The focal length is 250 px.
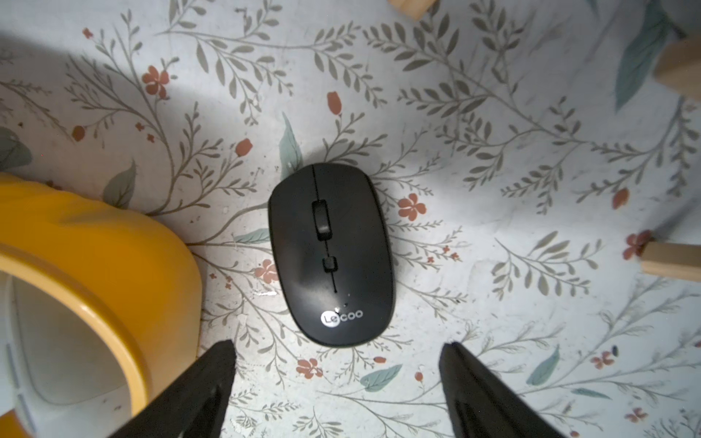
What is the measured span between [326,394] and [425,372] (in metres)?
0.074

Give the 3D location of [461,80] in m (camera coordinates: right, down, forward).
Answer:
(0.058, -0.060, 0.117)

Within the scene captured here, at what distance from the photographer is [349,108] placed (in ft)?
0.403

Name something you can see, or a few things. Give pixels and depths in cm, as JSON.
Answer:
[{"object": "black mouse", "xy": [330, 254], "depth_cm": 12.5}, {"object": "floral table cover", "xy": [512, 181], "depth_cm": 13.2}, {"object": "yellow storage box", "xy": [125, 262], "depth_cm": 10.5}]

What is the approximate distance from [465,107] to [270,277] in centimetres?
14.0

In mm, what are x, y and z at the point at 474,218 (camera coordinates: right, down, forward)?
(76, 2, 139)

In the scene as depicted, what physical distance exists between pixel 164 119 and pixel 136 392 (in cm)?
11.5

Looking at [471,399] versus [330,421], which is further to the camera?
[330,421]

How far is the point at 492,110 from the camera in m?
0.121

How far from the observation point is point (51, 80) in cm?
12.2

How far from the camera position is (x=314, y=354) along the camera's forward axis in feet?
0.563

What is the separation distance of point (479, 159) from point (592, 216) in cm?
7.4

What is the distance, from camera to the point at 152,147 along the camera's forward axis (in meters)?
0.131

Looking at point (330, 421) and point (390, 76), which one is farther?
point (330, 421)

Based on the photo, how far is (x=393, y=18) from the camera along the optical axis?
11.0cm

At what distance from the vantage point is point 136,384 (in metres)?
0.094

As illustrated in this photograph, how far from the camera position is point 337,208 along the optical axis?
0.122 m

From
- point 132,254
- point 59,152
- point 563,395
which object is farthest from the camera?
point 563,395
